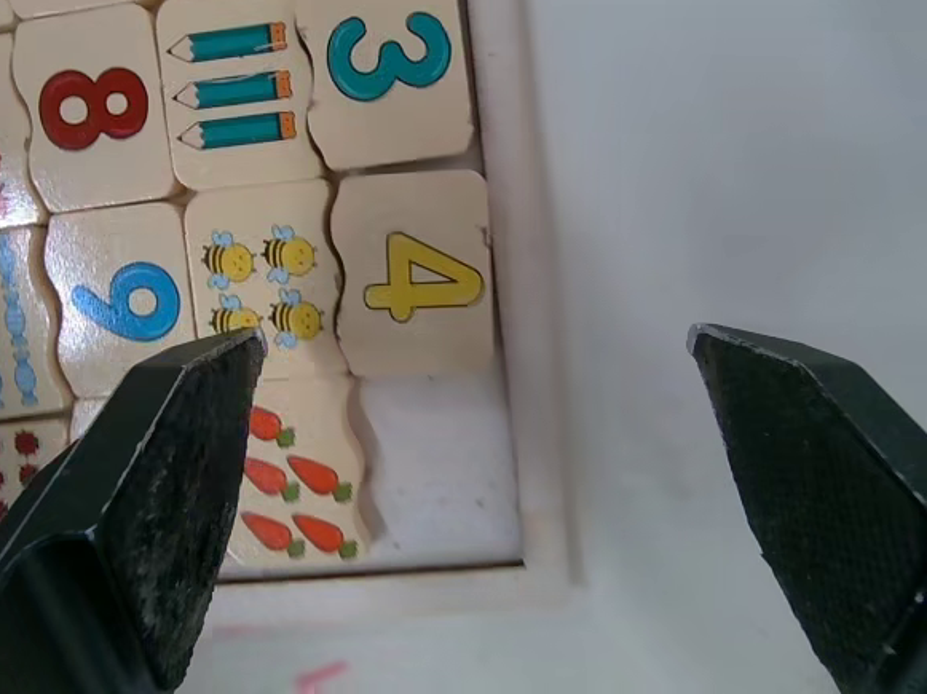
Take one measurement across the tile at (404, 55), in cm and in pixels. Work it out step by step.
True size ≈ 2.6 cm
Endpoints: (315, 67), (463, 48)
Size in pixels = √((463 - 315)² + (67 - 48)²) = 149 px
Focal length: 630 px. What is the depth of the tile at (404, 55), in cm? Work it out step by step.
Distance = focal length × true size / size in pixels = 630 × 2.6 / 149 = 11.0 cm
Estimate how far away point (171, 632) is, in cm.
6.8
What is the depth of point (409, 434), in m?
0.12
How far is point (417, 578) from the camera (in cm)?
12.2
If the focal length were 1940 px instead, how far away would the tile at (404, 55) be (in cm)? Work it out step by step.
Distance = focal length × true size / size in pixels = 1940 × 2.6 / 149 = 33.9 cm
